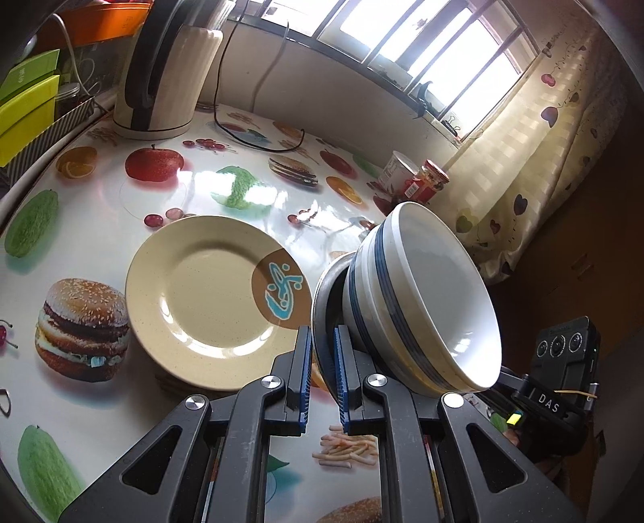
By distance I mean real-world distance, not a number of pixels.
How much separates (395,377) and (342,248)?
24.8 cm

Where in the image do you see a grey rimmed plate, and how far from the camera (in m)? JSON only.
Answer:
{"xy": [322, 289], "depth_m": 0.134}

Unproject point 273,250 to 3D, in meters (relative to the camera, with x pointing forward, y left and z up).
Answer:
(0.223, 0.042, 0.018)

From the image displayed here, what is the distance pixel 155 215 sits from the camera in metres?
0.208

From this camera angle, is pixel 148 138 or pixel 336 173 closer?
pixel 148 138

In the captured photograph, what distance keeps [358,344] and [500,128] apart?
2.396 ft

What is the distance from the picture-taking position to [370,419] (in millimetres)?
66

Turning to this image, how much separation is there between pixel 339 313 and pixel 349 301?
1.4cm

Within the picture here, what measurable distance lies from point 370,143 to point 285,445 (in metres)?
0.684

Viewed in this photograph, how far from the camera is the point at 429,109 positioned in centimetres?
55.8

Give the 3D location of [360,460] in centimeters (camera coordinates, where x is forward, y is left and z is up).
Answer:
(17.3, -3.7, -17.2)

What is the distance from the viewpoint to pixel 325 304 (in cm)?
12.9

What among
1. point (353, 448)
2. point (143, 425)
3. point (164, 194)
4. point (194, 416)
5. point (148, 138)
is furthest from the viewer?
point (148, 138)

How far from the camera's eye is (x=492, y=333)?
0.444 ft

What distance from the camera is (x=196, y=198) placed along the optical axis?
24.9 cm

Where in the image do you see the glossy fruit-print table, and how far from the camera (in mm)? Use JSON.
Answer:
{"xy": [120, 193], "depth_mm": 194}

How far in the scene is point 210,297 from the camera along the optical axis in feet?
0.575

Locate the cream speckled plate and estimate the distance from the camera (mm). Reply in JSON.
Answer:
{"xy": [209, 289], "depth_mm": 178}

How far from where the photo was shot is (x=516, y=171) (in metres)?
0.479

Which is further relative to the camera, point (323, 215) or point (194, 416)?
point (323, 215)
